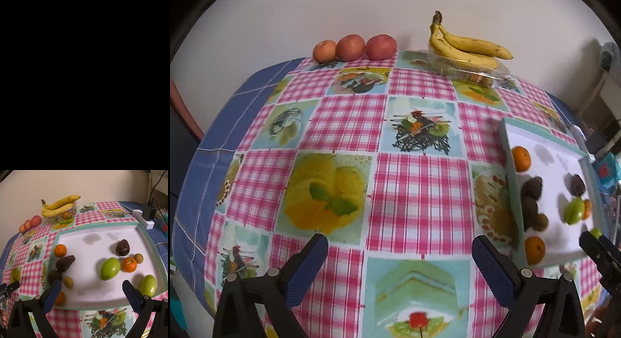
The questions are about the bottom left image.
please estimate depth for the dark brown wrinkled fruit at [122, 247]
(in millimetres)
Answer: 171 millimetres
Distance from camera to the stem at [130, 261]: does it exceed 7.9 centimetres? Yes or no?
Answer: Yes
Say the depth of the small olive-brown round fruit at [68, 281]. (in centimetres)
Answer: 17.0 centimetres
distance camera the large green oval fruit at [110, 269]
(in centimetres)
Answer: 14.8 centimetres
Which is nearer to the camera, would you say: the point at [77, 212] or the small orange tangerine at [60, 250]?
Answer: The small orange tangerine at [60, 250]
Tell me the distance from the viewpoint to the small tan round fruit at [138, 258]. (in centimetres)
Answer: 15.8 centimetres
